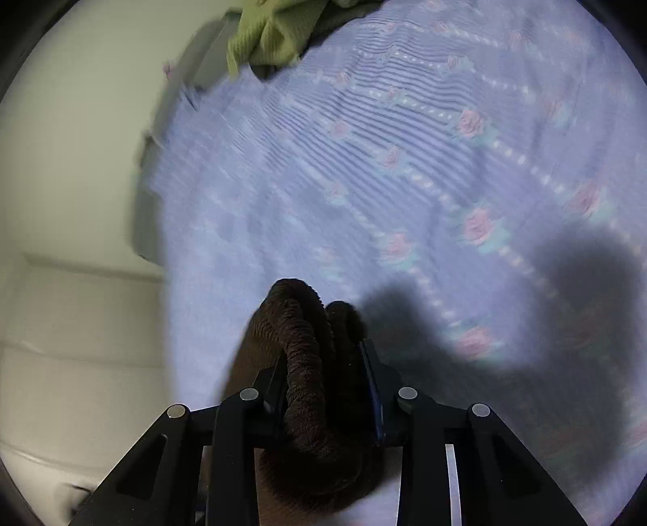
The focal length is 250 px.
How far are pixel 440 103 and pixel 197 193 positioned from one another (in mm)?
900

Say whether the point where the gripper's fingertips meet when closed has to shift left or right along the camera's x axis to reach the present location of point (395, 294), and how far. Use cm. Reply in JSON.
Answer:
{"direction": "right", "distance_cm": 3.9}

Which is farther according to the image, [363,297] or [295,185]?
[295,185]

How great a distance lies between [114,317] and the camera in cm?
151.7

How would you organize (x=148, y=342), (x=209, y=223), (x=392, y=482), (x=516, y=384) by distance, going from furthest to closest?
(x=148, y=342) > (x=209, y=223) > (x=392, y=482) > (x=516, y=384)

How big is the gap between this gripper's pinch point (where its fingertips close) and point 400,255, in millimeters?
68

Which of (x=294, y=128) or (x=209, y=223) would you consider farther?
(x=209, y=223)

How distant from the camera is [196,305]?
501mm

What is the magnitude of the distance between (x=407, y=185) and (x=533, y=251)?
87 millimetres

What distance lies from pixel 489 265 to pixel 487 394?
2.53 inches

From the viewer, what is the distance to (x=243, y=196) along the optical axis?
1.159 feet

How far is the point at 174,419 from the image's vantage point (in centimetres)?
5.6

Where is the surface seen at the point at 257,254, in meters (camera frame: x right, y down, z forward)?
(-0.082, -0.029, 0.285)

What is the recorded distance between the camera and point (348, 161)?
0.608 ft

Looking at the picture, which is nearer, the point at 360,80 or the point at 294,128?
the point at 360,80

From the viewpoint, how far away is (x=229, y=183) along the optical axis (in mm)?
437

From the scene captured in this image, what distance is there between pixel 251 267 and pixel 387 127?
21.7 cm

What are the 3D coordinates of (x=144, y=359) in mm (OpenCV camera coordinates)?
(-1430, 629, 1483)

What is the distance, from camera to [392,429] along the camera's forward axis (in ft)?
0.200

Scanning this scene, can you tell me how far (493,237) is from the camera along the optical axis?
102 mm

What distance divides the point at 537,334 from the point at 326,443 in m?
0.100

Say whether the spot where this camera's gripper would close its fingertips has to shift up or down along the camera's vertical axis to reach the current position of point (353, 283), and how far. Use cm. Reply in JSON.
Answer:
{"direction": "up", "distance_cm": 3.4}

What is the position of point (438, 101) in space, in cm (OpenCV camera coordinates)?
(7.4, -11.9, 12.3)

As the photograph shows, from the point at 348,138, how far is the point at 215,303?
330 mm

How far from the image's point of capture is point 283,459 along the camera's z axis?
0.068 m

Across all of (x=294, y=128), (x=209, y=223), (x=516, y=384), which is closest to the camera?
(x=516, y=384)

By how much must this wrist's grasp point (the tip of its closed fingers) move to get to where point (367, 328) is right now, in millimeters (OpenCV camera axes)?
(25, -5, 28)
